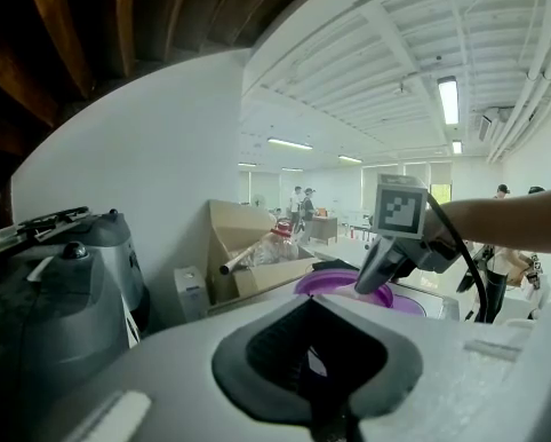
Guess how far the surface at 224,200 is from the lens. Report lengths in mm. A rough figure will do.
Roughly 1405 mm
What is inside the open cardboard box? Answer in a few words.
Clear plastic and a tube
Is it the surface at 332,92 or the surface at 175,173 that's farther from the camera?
The surface at 332,92
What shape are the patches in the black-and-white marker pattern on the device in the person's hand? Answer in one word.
Squares
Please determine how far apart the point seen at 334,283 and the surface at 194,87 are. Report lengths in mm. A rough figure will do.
Roughly 1523 mm
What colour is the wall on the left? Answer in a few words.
White or pale grey
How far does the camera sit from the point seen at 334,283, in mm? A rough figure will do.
Roughly 336 mm
